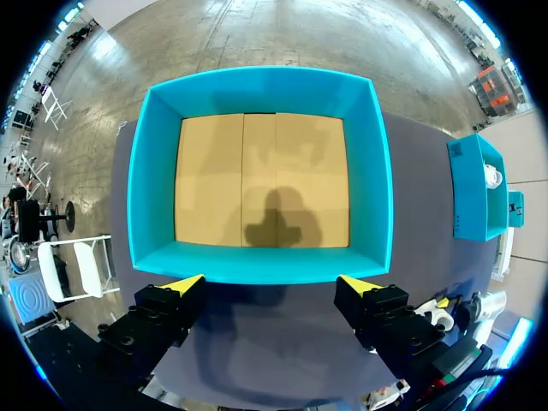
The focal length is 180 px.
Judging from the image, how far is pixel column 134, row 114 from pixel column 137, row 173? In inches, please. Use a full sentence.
Taking depth into account, pixel column 134, row 114 and pixel column 137, row 173 are 61.4 in apart.
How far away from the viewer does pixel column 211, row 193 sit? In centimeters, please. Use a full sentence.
Pixel column 211, row 193 has a depth from the camera of 33.8 cm.
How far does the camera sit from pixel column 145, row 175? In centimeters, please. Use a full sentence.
Seen from the camera, pixel column 145, row 175 lies at a depth of 23.6 cm.
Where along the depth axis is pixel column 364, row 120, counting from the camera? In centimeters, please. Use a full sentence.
The estimated depth of pixel column 364, row 120 from the camera is 24.8 cm.
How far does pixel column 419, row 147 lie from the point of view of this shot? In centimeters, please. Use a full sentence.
Pixel column 419, row 147 lies at roughly 34.6 cm from the camera.
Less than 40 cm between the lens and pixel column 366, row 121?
Yes
